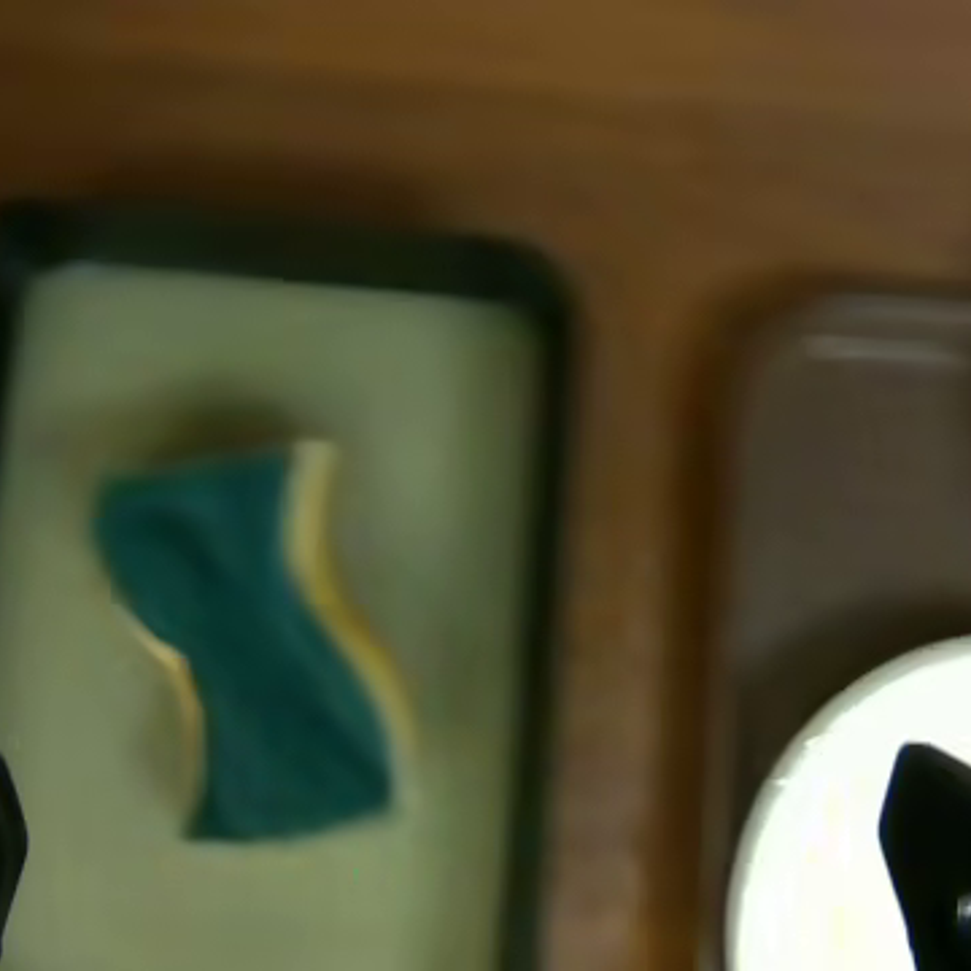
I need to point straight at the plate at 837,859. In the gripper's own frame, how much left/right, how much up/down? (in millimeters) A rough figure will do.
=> Move the gripper 126 millimeters right and 166 millimeters down.
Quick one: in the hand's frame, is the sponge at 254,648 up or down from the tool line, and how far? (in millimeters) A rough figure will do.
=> You'd move 81 millimeters down.
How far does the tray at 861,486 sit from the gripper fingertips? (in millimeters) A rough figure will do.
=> It measures 251 millimeters.
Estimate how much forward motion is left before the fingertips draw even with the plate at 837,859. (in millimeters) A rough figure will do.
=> About 135 millimeters along the axis.
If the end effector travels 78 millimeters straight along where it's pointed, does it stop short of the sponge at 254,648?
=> yes
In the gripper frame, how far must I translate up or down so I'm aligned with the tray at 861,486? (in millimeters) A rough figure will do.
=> The gripper's vertical error to the tray at 861,486, expressed in its own frame, is 60 millimeters down.
